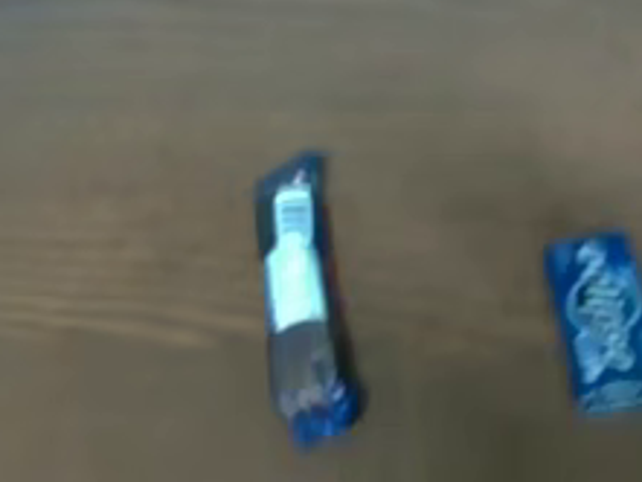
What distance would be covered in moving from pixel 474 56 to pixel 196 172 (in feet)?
0.538

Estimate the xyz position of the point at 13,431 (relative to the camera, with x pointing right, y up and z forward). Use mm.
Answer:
(-139, -87, 442)

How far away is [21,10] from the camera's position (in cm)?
60.3

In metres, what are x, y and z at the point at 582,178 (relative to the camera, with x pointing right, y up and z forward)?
(0.130, 0.031, 0.460)

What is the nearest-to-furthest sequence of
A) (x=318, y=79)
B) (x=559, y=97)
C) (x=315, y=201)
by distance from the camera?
1. (x=315, y=201)
2. (x=559, y=97)
3. (x=318, y=79)

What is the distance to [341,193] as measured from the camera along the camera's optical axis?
0.482 metres

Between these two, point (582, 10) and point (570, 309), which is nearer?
point (570, 309)

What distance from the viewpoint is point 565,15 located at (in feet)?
1.711

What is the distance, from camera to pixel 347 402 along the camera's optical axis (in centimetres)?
39.9

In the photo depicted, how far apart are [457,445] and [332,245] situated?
0.120m

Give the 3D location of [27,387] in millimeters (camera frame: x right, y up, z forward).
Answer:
(-136, -69, 453)

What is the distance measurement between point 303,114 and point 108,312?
5.75 inches

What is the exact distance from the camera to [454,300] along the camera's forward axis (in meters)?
0.436

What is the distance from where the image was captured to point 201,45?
1.831 feet

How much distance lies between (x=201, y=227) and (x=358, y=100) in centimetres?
11.0

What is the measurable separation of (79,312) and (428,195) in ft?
0.590

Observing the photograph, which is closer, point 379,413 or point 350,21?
point 379,413

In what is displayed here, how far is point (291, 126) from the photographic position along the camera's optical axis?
0.512 meters

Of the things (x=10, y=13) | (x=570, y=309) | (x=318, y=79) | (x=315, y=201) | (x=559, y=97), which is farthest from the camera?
(x=10, y=13)

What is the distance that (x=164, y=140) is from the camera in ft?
1.716

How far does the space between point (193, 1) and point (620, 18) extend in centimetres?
25.1

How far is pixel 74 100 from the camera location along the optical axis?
0.552 meters

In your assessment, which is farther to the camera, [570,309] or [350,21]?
[350,21]
